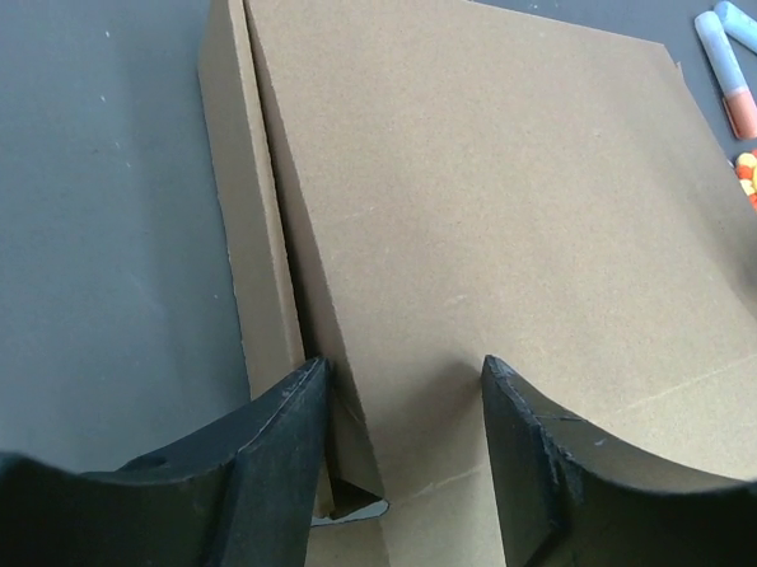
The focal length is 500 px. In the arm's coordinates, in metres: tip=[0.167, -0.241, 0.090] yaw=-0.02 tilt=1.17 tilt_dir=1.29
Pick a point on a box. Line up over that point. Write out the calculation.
Box: at (459, 181)
Going straight down, the gripper lands at: (402, 370)
Offset right in the image ≈ 0.025 m
Offset up in the image ≈ 0.069 m
Image right, in the arm's axes = (cos(yaw), sin(yaw)) = (cos(-0.02), sin(-0.02)) = (1.000, -0.020)
Image up, in the arm's axes = (-sin(yaw), cos(yaw)) = (0.020, 1.000)
Move = offset right × image right + offset up × image up = 0.025 × (1.000, -0.020) + 0.069 × (0.020, 1.000) = (0.026, 0.069) m
New position = tip + move = (0.167, -0.241) + (0.026, 0.069) = (0.193, -0.172) m
Distance to move = √(0.026² + 0.069²) = 0.074 m
Lined up to begin with (within 0.02 m)? 0.074 ≥ 0.02, so no
